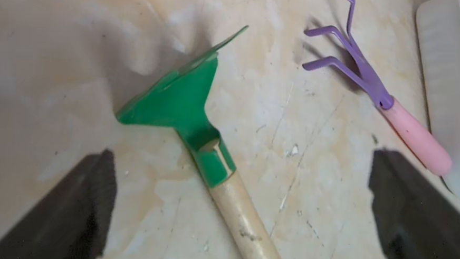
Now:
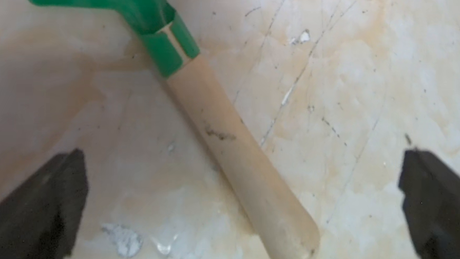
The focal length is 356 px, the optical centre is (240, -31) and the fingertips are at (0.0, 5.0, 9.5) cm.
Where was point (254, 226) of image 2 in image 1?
out of view
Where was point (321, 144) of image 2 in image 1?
[306, 244]
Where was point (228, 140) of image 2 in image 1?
[256, 241]
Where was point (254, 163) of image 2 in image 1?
out of view
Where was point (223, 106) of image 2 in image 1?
[252, 212]
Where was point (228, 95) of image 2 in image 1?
[252, 202]
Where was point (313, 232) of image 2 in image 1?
out of view
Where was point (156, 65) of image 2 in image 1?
[203, 176]
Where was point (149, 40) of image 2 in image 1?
[201, 156]
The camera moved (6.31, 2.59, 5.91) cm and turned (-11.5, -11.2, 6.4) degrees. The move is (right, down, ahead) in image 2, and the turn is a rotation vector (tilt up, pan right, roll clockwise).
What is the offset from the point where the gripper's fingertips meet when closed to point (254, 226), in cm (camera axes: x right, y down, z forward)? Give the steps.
Same point in image 1: out of view, so can't triangulate
Depth by eye ≈ 14.2 cm
Right of the camera ≈ 0.5 cm
Down from the camera ≈ 9.6 cm
Offset = (right, down, depth) − fingertips = (0.5, 9.6, 14.2) − (0.0, 5.0, 9.5) = (0.5, 4.6, 4.7) cm
Between the fingers? no
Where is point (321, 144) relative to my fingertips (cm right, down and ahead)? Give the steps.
Same point in image 1: (306, 244)
Lens distortion: small
Corrected for the turn = (306, 244) rotated by (11.5, 11.2, -6.4) degrees = (394, 145)
Disparity in x = 394 − 321 = 73 px
Pixels from centre = 394 − 240 = 154 px
Depth = (focal length × move right − pixels from centre × move ahead) ÷ disparity = (356 × 6.31 − 154 × 5.91) ÷ 73 = (2246.36 − 910.14) ÷ 73 = 1336.22 ÷ 73 = 18.3 cm
Right of the camera ≈ 4.2 cm
Down from the camera ≈ 8.4 cm
Offset = (right, down, depth) − fingertips = (4.2, 8.4, 18.3) − (0.0, 5.0, 9.5) = (4.2, 3.4, 8.8) cm
Between the fingers? no
